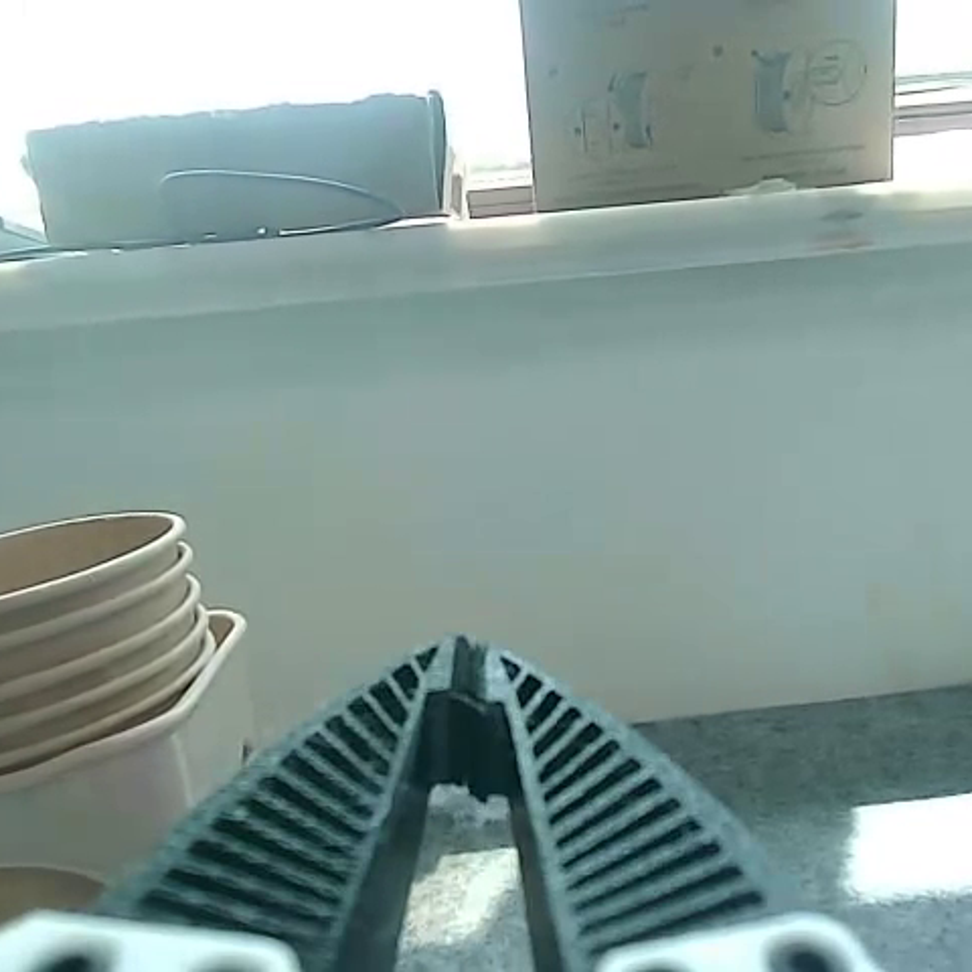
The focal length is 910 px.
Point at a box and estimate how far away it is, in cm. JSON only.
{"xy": [663, 100], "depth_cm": 47.5}
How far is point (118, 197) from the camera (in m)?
0.421
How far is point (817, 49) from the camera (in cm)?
46.4
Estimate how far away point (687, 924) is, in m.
0.082
